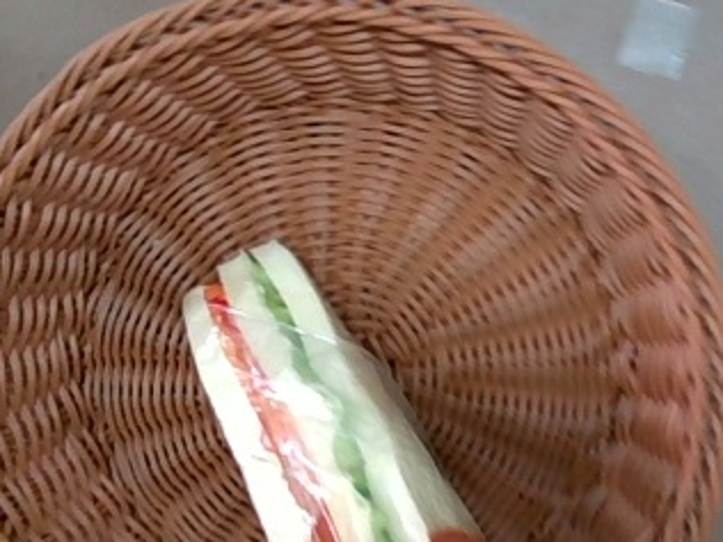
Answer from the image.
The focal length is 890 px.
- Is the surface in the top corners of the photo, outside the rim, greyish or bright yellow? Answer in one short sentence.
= The surface there is greyish.
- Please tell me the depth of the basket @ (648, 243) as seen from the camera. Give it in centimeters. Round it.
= 31
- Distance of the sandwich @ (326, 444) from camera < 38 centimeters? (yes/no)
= Yes.
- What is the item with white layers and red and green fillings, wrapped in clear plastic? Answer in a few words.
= A wrapped sandwich
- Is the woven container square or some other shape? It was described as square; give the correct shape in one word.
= Round
